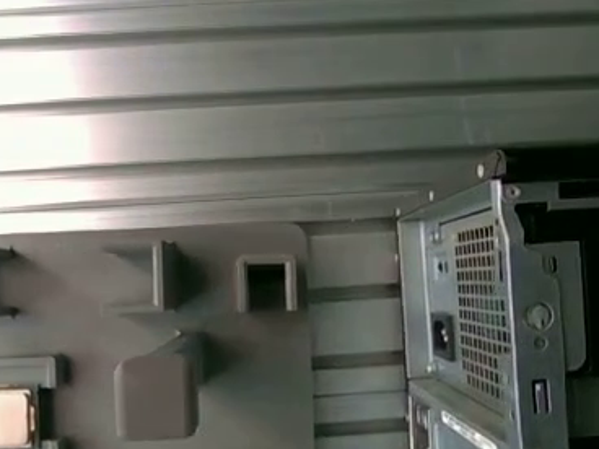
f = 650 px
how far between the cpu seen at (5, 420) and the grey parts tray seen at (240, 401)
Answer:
approximately 5.2 inches
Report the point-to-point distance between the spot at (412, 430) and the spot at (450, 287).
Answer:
approximately 3.6 inches
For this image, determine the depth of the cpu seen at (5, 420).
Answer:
approximately 13.6 inches
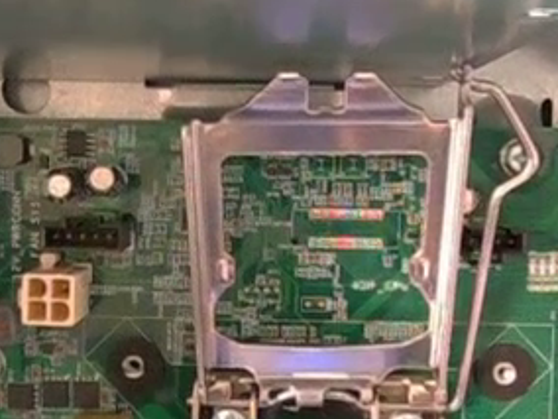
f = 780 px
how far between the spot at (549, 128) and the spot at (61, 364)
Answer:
approximately 4.3 inches
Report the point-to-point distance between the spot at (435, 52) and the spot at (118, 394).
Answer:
approximately 3.6 inches
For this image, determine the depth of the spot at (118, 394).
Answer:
approximately 6.2 inches
